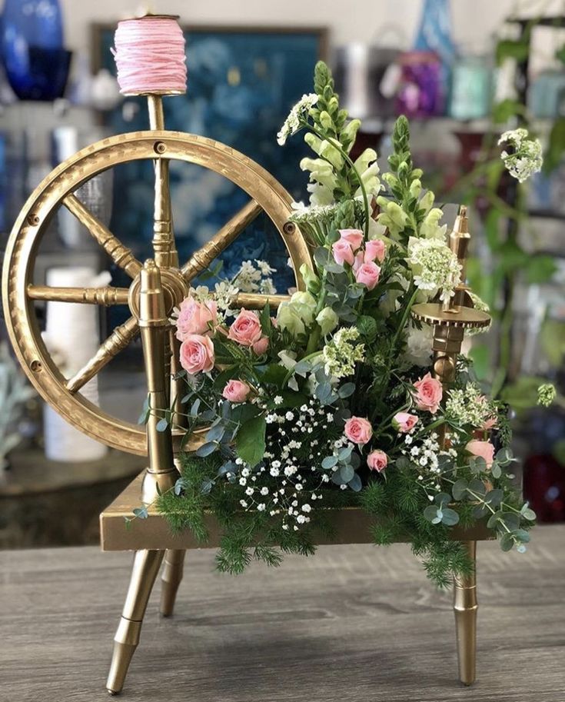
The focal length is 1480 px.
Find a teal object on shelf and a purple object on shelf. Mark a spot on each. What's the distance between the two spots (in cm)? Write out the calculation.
Teal object on shelf: pixel (470, 88), depth ≈ 314.7 cm
Purple object on shelf: pixel (420, 85), depth ≈ 314.7 cm
Difference across the image ≈ 10.6 cm
Depth difference = 314.7 − 314.7 = 0.0 cm
Total distance = √(difference across the image² + depth difference²) = √(10.6² + 0.0²) = 10.6 cm
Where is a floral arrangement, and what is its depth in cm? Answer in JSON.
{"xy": [341, 377], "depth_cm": 142.4}
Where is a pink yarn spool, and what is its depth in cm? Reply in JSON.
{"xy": [150, 56], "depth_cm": 146.3}
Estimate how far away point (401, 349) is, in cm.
142.8
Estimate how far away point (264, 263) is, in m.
1.505
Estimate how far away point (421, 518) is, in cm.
140.2
